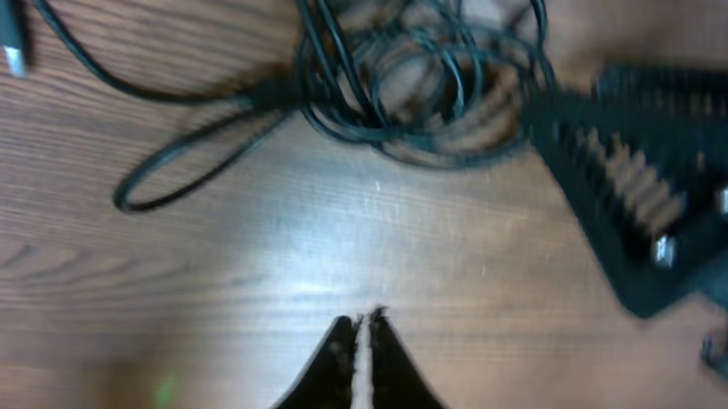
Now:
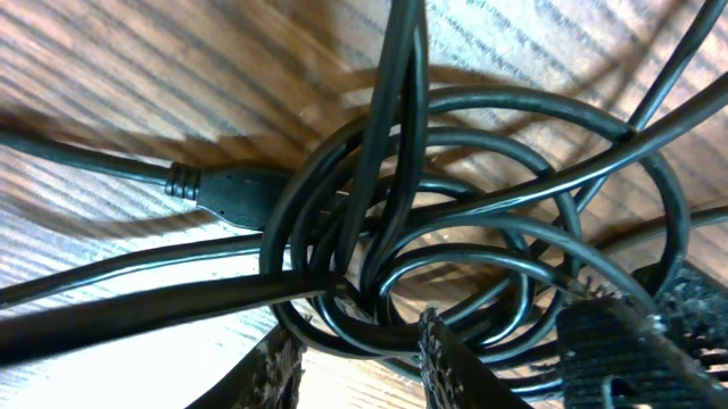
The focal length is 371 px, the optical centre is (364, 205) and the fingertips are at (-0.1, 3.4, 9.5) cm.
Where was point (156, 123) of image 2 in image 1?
[220, 72]
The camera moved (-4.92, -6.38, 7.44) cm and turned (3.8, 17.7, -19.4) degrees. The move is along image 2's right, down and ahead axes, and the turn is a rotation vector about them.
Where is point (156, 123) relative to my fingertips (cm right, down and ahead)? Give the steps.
In image 1: (220, 72)
Lens distortion: small
Corrected for the turn = (220, 72) rotated by (-3.8, -17.7, 19.4) degrees = (135, 13)
Disparity in y = 13 - 123 = -110 px
Pixels from centre = 13 - 205 = -192 px
Depth = (focal length * move down - pixels from centre * move ahead) / disparity = (371 * (-6.38) - (-192) * 7.44) / (-110) = (-2366.98 - (-1428.48)) / (-110) = -938.5 / (-110) = 8.5 cm
Right of the camera = (x - centre x) * depth / focal length = (156 - 364) * 8.5 / 371 = -4.8 cm
Down from the camera = (y - centre y) * depth / focal length = (123 - 205) * 8.5 / 371 = -1.9 cm
Offset = (right, down, depth) - fingertips = (-4.8, -1.9, 8.5) - (-0.1, 3.4, 9.5) = (-4.7, -5.3, -1.0) cm
Is that point where the fingertips would close? no
